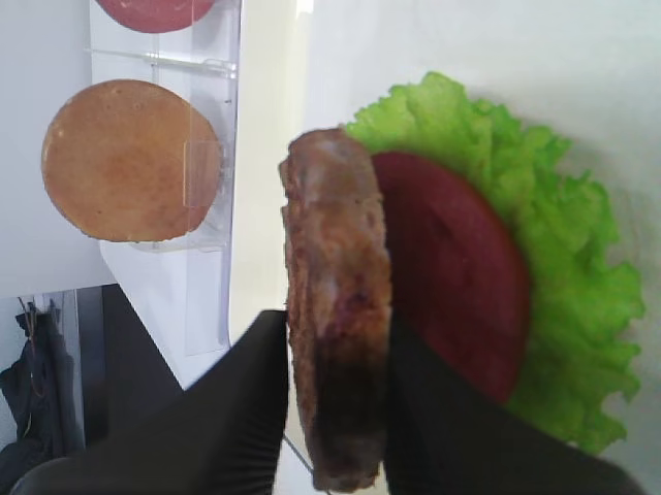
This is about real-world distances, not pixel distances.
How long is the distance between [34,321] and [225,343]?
1057 mm

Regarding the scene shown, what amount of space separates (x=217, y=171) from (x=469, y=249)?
0.211 m

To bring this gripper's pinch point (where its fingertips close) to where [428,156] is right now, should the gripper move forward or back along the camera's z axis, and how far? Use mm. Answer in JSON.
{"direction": "forward", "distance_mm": 23}

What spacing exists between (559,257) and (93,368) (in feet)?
2.861

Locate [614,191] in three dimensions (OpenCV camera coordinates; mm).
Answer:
(68, -10, 123)

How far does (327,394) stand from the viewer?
0.329ft

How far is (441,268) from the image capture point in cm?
13.3

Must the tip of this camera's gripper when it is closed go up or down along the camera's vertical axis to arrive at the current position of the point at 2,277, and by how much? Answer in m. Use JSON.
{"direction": "down", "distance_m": 0.037}

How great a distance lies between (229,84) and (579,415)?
246 mm

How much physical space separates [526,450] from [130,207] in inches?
10.74

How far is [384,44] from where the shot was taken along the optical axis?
0.603ft

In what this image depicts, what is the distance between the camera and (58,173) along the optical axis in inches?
10.69

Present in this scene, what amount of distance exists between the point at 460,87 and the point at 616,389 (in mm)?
80

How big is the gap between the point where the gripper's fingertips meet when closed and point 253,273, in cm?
15.4

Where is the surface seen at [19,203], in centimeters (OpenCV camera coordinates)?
(-41.7, -3.8, 67.6)

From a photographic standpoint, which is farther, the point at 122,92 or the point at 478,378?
the point at 122,92

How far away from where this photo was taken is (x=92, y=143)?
0.905ft

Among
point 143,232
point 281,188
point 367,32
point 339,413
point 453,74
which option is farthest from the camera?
point 143,232

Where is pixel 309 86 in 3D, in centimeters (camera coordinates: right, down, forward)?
(-1.1, -6.6, 22.7)

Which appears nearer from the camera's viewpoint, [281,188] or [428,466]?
[428,466]

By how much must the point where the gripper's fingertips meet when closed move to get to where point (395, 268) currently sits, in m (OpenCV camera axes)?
(0.019, -0.014, 0.025)

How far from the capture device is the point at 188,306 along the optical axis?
0.325 metres

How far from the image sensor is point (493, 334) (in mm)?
122

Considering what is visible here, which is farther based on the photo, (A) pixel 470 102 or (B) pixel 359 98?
(B) pixel 359 98

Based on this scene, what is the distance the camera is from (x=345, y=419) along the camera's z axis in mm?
103

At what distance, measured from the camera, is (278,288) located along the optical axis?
27.4cm

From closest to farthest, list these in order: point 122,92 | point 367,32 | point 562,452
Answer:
point 562,452 → point 367,32 → point 122,92
